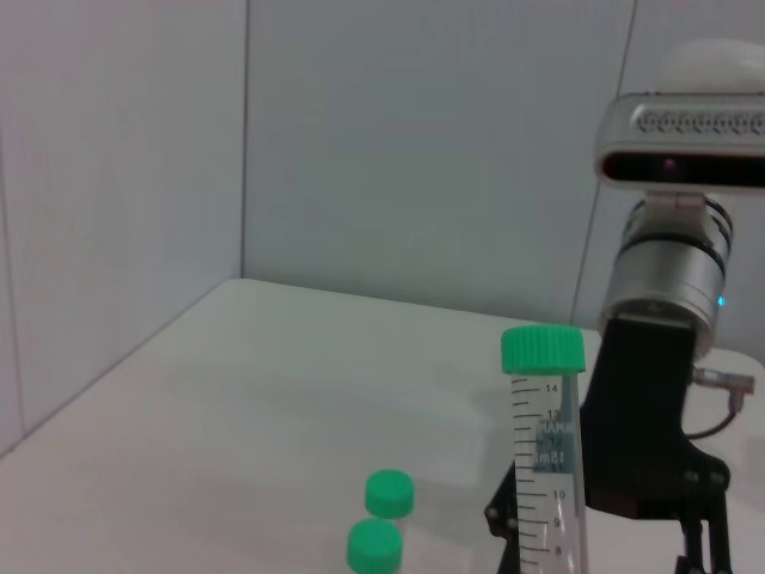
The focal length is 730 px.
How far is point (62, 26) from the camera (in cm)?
48.9
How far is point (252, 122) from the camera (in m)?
0.83
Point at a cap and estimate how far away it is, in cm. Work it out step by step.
Pixel: (375, 543)
Endpoints: (348, 545), (402, 545)
Span in the image = 402 - 348 = 54 px
Physical span ~ 2.0 cm
Depth = focal length * physical span / span in the image = 730 * 2.0 / 54 = 27.0 cm
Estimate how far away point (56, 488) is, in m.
0.47
